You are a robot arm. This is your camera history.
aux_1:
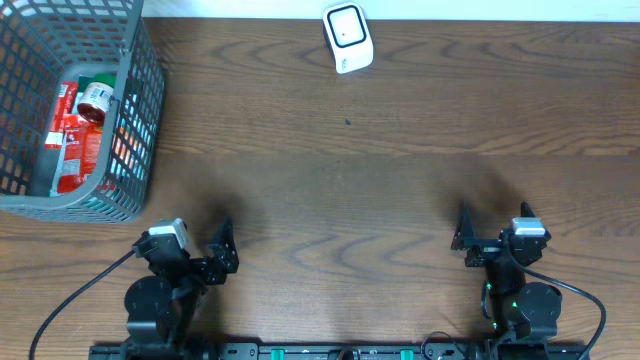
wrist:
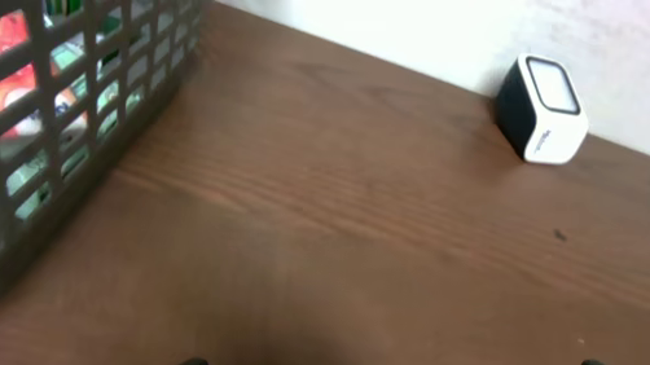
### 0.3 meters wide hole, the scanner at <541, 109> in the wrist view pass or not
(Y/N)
Y

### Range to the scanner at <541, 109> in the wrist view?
about 0.496 meters

